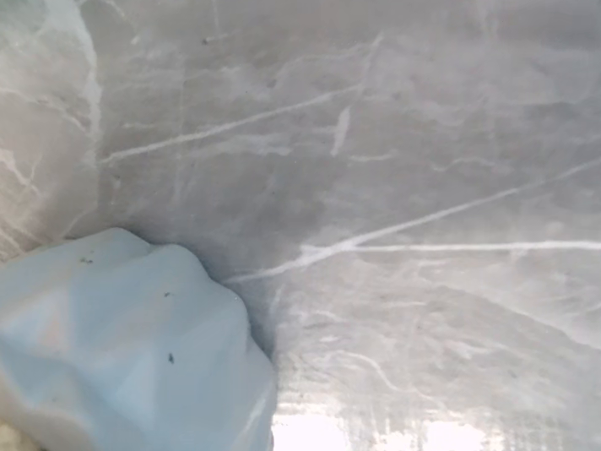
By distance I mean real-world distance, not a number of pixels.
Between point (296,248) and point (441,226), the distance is 0.037 metres.
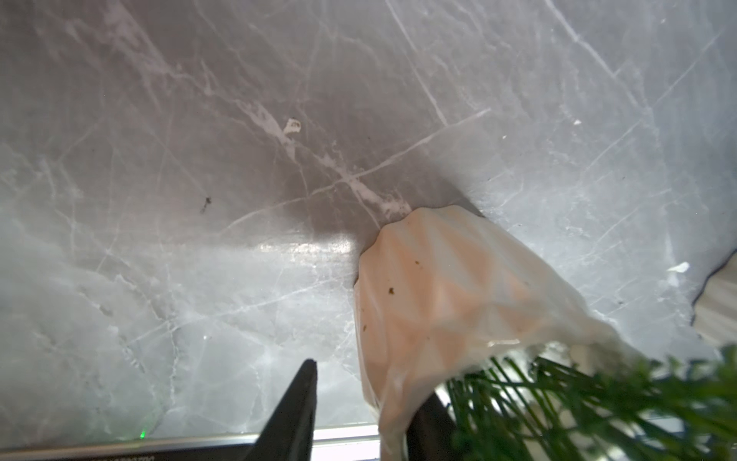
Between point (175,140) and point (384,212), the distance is 0.100 metres.
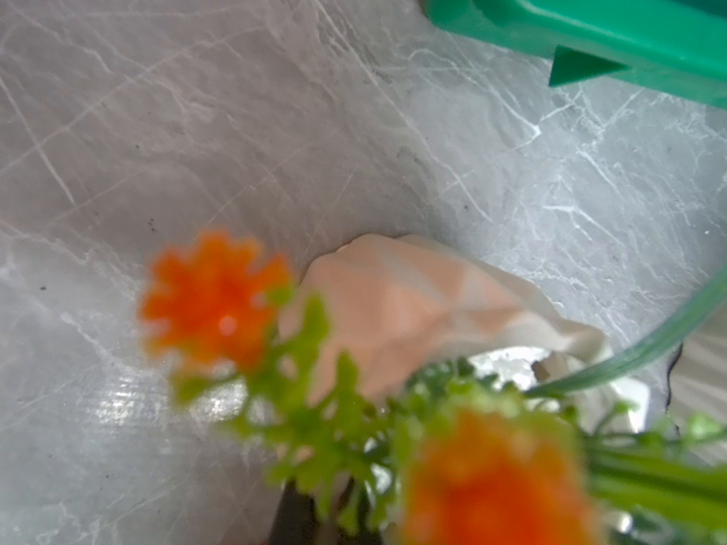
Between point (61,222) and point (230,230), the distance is 0.053 metres.
